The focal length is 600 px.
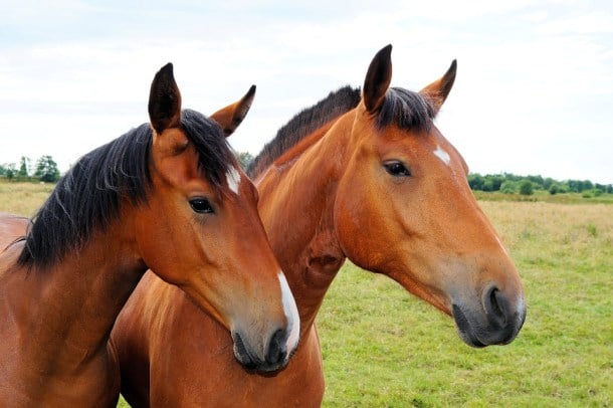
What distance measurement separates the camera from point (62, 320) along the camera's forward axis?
104 inches

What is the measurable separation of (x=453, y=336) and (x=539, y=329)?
1.32 m

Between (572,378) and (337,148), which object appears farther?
(572,378)

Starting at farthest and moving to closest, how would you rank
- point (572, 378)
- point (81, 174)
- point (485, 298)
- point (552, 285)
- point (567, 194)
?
point (567, 194)
point (552, 285)
point (572, 378)
point (81, 174)
point (485, 298)

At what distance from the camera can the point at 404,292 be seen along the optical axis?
34.1ft

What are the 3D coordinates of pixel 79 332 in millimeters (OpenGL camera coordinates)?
(-1010, -571, -2664)

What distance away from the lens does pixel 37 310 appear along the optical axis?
269cm

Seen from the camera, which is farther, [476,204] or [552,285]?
[552,285]

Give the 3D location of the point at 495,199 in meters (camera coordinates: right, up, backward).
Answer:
(12.31, 0.29, -38.88)

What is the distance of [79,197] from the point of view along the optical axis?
2.59 m

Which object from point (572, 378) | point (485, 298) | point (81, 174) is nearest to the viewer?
point (485, 298)

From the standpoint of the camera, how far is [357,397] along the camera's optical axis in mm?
6078

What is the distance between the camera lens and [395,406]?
5895mm

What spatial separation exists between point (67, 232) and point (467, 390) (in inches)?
197

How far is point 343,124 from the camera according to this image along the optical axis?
2807 mm

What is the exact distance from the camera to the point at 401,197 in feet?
8.11

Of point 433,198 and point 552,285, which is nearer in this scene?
point 433,198

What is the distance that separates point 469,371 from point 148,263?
5.35m

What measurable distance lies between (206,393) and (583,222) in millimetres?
18862

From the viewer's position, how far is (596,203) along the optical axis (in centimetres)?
3859

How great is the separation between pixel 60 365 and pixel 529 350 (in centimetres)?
637

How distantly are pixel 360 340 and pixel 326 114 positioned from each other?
5.22 metres

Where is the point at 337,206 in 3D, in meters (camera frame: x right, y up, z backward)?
(0.14, -0.01, -2.64)
